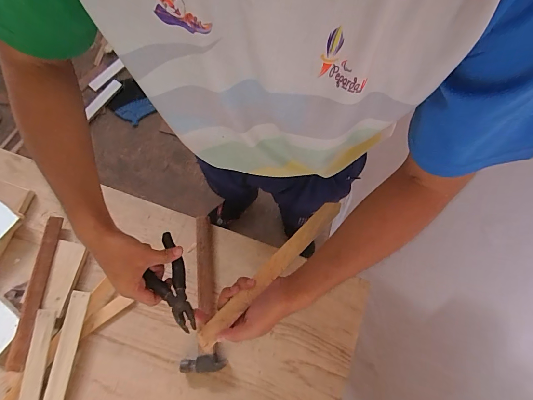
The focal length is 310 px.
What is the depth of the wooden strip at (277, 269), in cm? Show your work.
Edges: (332, 203), (199, 345)
True size parallel to the image plane ≈ 28.9 cm
Apparent size = √((332 - 199)² + (345 - 203)²) = 195 px
Depth = focal length × true size / apparent size = 310 × 28.9 / 195 = 45.9 cm
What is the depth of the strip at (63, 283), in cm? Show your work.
Edges: (78, 243), (55, 317)
True size parallel to the image plane ≈ 16.1 cm
Apparent size = √((78 - 55)² + (317 - 243)²) = 77 px
Depth = focal length × true size / apparent size = 310 × 16.1 / 77 = 64.8 cm
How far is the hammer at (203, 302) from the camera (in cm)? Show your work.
Edges: (203, 217), (202, 372)
True size parallel to the image plane ≈ 31.8 cm
Apparent size = √((203 - 202)² + (372 - 217)²) = 155 px
Depth = focal length × true size / apparent size = 310 × 31.8 / 155 = 63.6 cm
